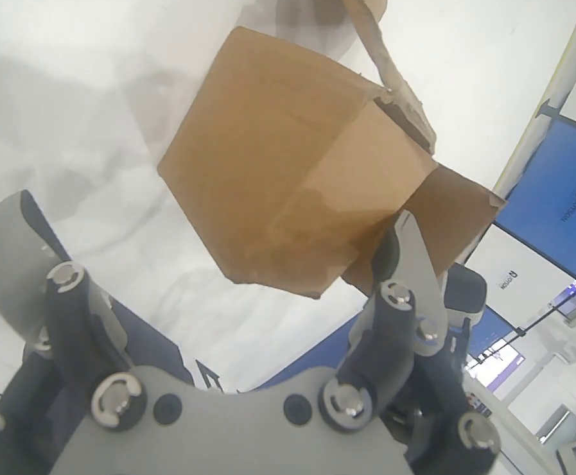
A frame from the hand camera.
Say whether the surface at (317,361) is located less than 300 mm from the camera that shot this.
no
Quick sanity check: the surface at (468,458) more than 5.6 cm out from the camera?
yes
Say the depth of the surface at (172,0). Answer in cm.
It's 10.5 cm away.
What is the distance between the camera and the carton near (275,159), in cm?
Approximately 11.0 cm.
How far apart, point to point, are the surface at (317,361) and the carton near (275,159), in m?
Best guess: 0.597 m.
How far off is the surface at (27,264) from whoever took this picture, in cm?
Depth: 7.8 cm.
